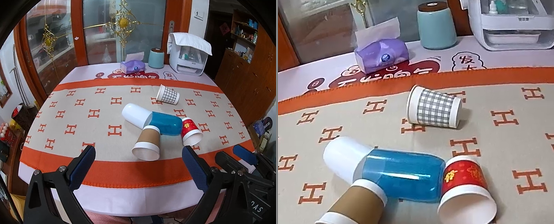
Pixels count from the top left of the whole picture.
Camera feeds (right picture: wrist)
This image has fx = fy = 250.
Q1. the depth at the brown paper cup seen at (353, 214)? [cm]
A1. 26.5 centimetres

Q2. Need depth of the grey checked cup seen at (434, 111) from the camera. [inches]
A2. 16.6 inches

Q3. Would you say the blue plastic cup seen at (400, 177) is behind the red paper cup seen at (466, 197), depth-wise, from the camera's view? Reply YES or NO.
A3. YES

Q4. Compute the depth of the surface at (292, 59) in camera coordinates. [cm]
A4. 89.6 centimetres

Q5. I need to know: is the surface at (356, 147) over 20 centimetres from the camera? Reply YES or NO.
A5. YES

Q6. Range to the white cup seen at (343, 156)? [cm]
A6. 35.8 centimetres

